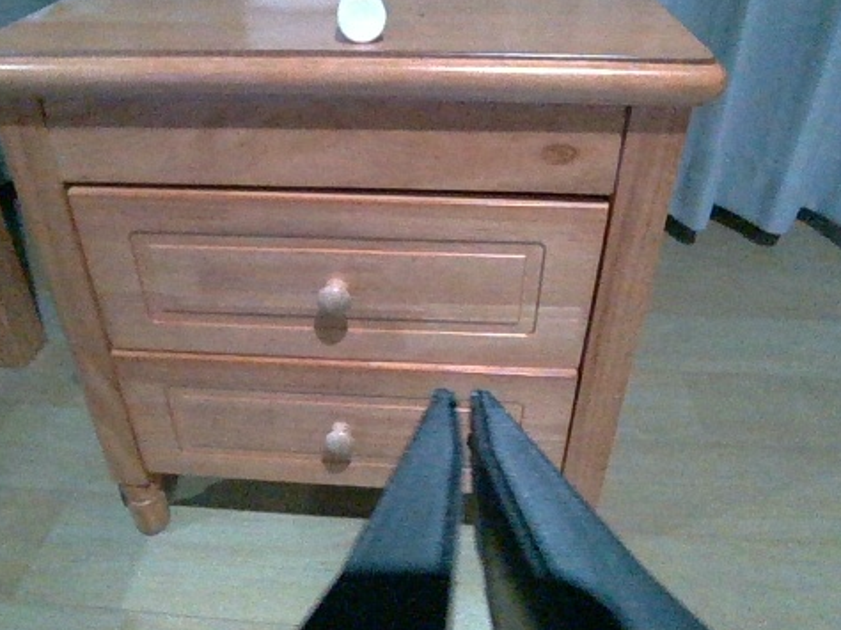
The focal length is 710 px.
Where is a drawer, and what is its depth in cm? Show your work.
Pixel: (197, 270)
Edge pixels: (90, 267), (593, 285)
Size in the image = sqrt((593 - 90)^2 + (285 - 267)^2) = 503 px
Physical size ≈ 38.7 cm
Depth = focal length * physical size / size in the image = 710 * 38.7 / 503 = 54.6 cm
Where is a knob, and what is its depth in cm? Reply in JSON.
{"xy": [332, 297], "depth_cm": 53.6}
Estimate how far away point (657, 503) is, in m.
0.757
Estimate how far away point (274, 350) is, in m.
0.583
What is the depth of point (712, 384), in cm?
91.0
